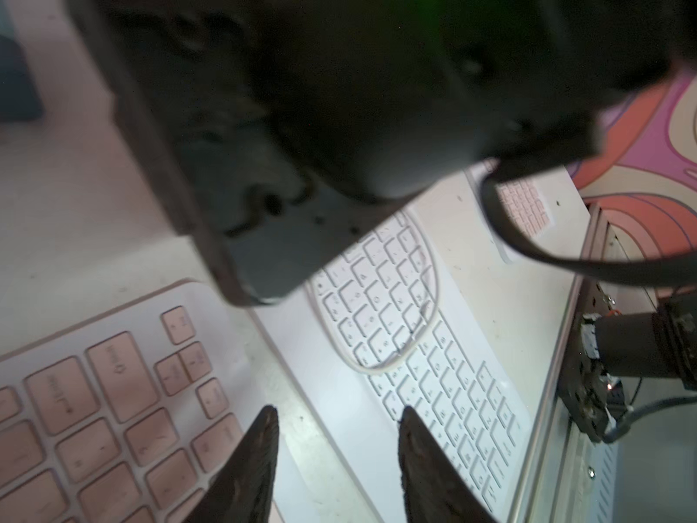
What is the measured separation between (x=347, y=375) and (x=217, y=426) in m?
0.070

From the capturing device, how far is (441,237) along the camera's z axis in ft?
0.828

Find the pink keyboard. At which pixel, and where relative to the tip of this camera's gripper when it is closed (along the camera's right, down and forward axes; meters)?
[73, 430], offset (-0.092, 0.006, 0.003)

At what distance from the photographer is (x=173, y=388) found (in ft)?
0.384

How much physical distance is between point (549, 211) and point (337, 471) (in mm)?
399

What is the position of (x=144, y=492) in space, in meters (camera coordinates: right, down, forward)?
(-0.075, 0.080, 0.105)

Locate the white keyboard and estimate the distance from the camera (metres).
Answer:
[437, 384], 0.202 metres

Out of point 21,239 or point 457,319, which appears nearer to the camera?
point 21,239

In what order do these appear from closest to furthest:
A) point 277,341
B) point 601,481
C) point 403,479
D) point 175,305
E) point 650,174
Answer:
1. point 403,479
2. point 175,305
3. point 277,341
4. point 601,481
5. point 650,174

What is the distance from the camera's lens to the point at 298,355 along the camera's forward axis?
15.1 centimetres

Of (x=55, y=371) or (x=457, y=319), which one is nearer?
(x=55, y=371)

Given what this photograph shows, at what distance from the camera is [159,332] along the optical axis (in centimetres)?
11.9

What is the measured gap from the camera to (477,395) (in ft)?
0.739

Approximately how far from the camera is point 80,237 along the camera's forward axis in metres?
0.114

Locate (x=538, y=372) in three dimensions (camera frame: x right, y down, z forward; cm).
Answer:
(18.0, 9.9, 28.8)

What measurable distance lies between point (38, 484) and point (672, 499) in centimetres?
60.6

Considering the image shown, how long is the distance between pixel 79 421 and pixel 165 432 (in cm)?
2.8

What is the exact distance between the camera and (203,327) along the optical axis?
129 millimetres

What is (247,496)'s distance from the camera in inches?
2.51
